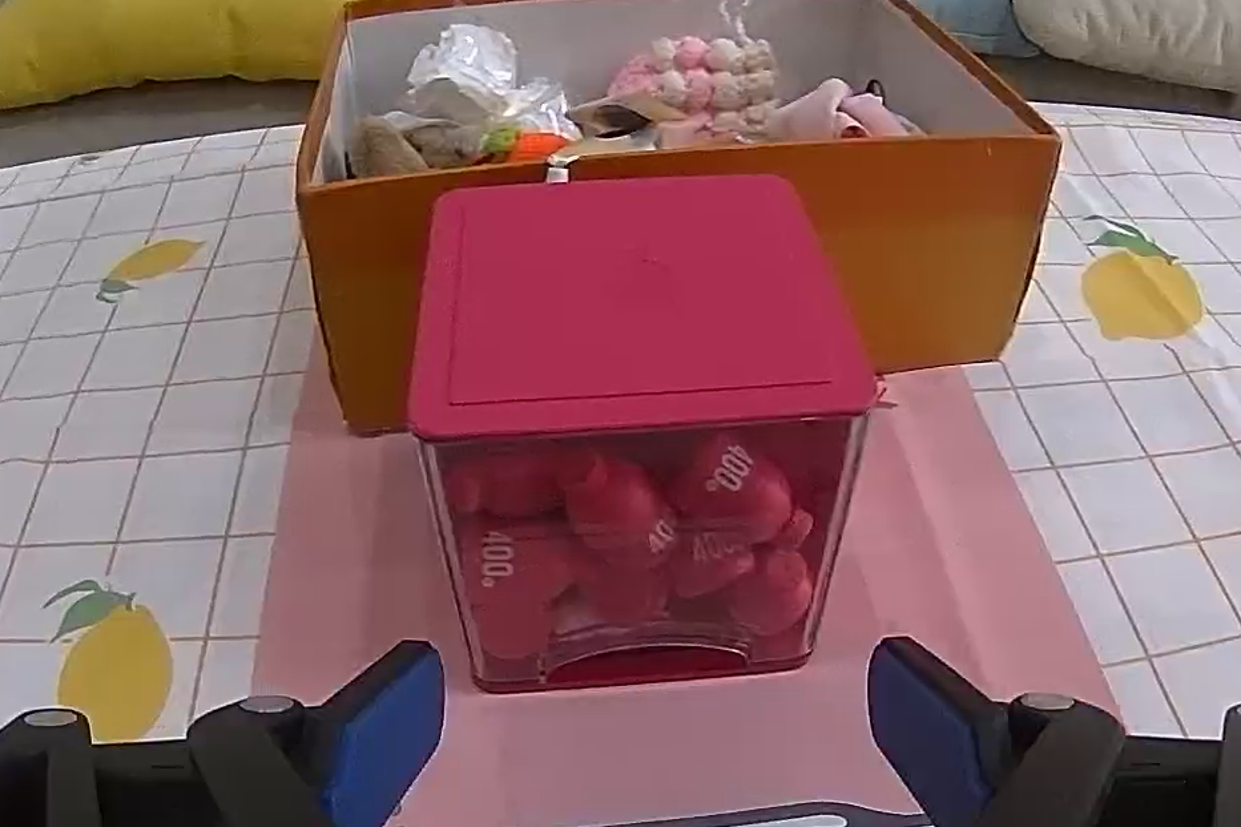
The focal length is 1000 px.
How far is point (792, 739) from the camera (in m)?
0.301
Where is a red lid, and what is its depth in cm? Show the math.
Position in the image: (648, 299)
Endpoints: (419, 316), (839, 291)
Apparent span = √((839 - 419)² + (316 - 291)²) = 421 px
Real span ≈ 11.7 cm
Distance = focal length · real span / apparent span = 1000 · 11.7 / 421 = 27.8 cm
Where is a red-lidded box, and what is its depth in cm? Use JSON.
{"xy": [640, 390], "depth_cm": 24.5}
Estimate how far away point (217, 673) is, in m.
0.311
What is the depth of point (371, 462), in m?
0.386
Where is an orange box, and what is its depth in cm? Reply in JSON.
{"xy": [929, 228], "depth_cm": 37.4}
